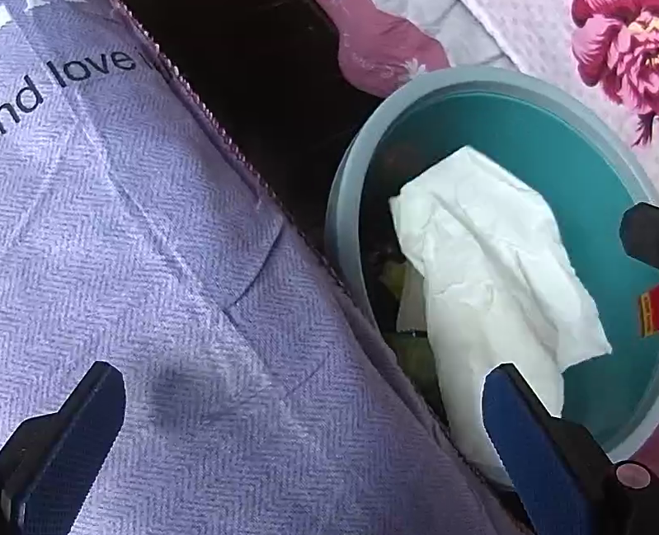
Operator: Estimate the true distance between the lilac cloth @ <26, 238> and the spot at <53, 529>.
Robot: 90 millimeters
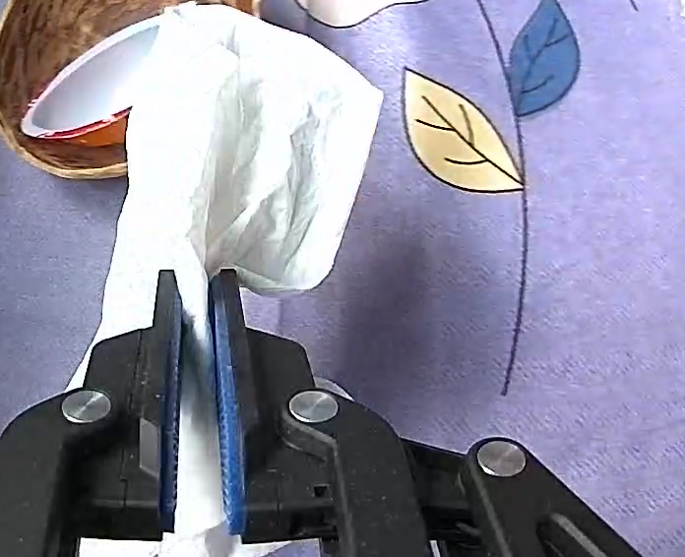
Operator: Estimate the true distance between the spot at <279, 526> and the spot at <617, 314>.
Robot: 147 millimeters
